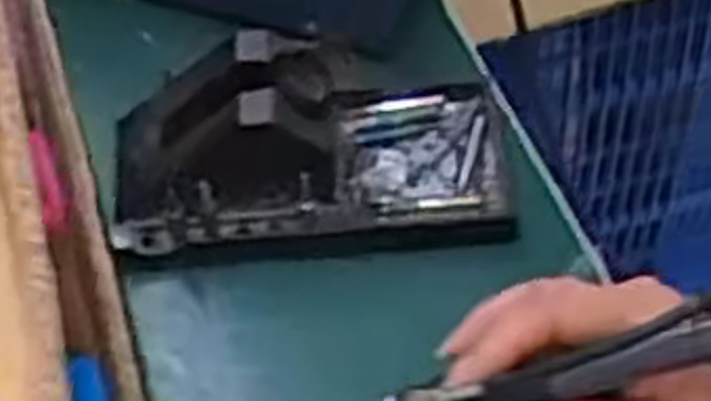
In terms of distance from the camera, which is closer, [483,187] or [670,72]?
[483,187]

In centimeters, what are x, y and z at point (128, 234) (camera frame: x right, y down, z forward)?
(-8.8, 1.3, 54.2)

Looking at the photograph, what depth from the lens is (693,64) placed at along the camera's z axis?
1063 millimetres

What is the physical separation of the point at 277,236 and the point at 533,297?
13.0 cm

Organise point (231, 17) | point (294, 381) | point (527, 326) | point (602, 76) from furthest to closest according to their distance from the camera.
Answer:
point (602, 76) > point (231, 17) > point (294, 381) > point (527, 326)

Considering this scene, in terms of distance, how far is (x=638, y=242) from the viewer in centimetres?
122.8

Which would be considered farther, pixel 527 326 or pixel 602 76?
pixel 602 76

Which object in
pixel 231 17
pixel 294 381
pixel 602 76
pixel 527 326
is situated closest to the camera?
pixel 527 326

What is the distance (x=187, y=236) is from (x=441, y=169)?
10.6 cm

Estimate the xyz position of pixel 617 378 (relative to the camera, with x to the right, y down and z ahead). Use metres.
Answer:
(0.080, 0.055, 0.432)

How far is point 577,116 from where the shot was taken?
107.4cm

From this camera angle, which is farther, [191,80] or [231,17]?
[231,17]

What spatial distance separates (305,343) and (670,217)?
74.8 cm

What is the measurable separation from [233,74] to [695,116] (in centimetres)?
67.1

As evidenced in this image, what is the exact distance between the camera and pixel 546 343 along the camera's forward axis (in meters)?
0.433

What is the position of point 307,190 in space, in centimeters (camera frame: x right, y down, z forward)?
(-1.8, -0.4, 52.8)

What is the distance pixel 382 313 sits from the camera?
0.534 m

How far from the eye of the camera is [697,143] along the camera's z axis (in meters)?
1.145

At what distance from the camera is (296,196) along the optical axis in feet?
1.747

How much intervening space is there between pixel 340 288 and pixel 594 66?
21.12 inches

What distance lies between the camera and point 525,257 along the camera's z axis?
53.6 centimetres

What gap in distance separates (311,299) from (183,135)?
0.080 metres

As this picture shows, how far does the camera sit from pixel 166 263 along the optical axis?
0.543 metres
